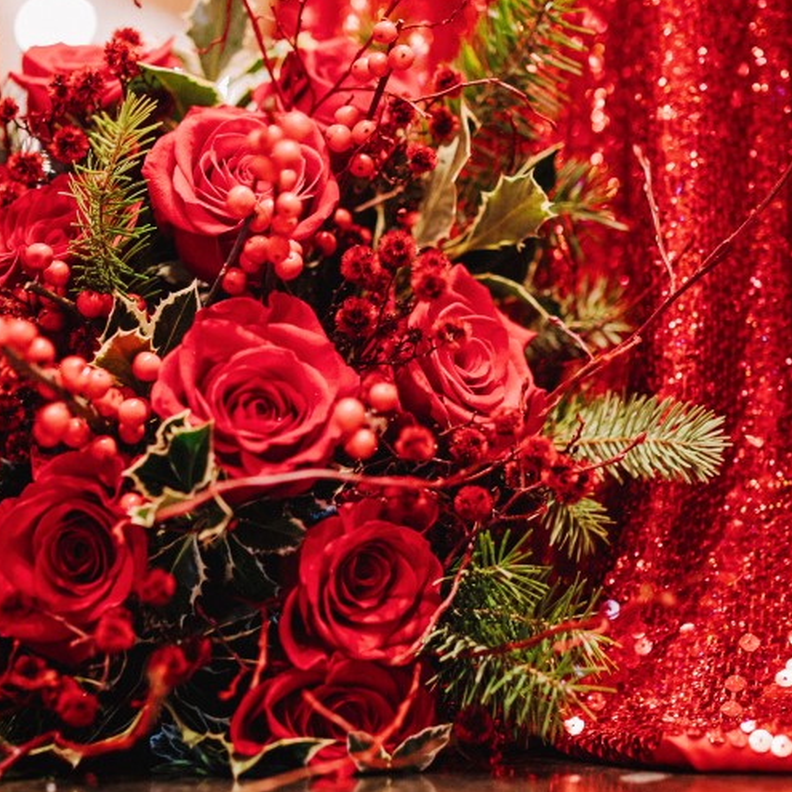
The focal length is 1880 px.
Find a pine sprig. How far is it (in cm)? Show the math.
Position in the image: (516, 637)
Endpoints: (492, 532), (538, 738)
Apparent size = √((538 − 492)² + (738 − 532)²) = 211 px
Physical size ≈ 7.1 cm
Distance = focal length × physical size / apparent size = 1880 × 7.1 / 211 = 63.3 cm
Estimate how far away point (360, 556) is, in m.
0.618
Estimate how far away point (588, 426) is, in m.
0.680
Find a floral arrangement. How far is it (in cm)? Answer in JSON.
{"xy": [183, 399], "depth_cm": 59.4}
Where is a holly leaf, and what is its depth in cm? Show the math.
Position in the image: (444, 186)
Endpoints: (424, 247), (464, 108)
Apparent size = √((464 − 424)² + (247 − 108)²) = 145 px
Physical size ≈ 5.2 cm
Distance = focal length × physical size / apparent size = 1880 × 5.2 / 145 = 67.4 cm
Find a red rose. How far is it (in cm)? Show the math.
Position in the image: (60, 559)
Endpoints: (31, 645), (93, 453)
Apparent size = √((93 − 31)² + (645 − 453)²) = 202 px
Physical size ≈ 6.4 cm
Distance = focal length × physical size / apparent size = 1880 × 6.4 / 202 = 59.6 cm
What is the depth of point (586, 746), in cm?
68.0
